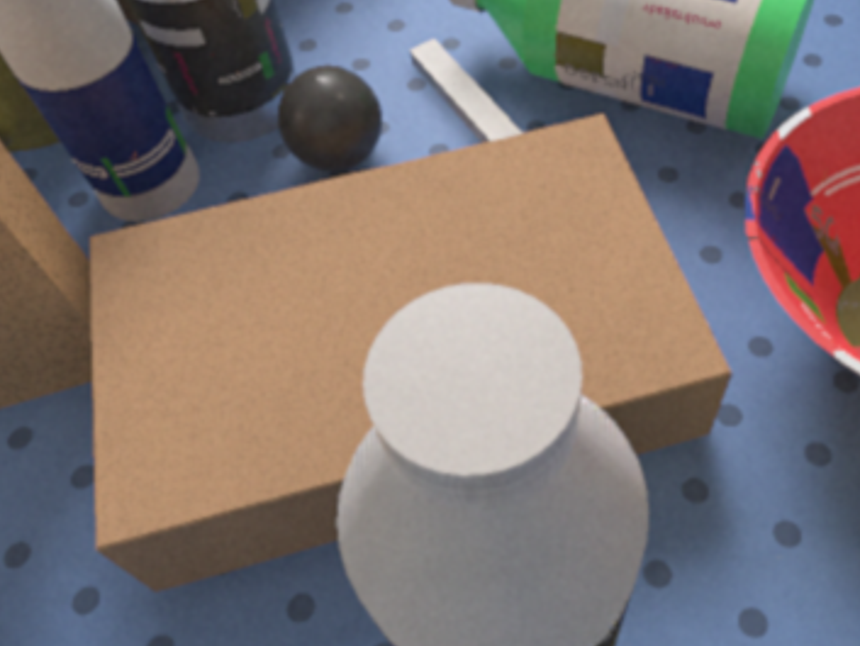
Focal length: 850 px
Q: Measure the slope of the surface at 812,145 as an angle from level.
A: 55°
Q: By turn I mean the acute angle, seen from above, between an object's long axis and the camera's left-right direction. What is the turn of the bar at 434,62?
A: 60°
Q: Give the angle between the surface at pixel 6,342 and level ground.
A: 90°
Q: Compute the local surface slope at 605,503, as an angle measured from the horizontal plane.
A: 64°
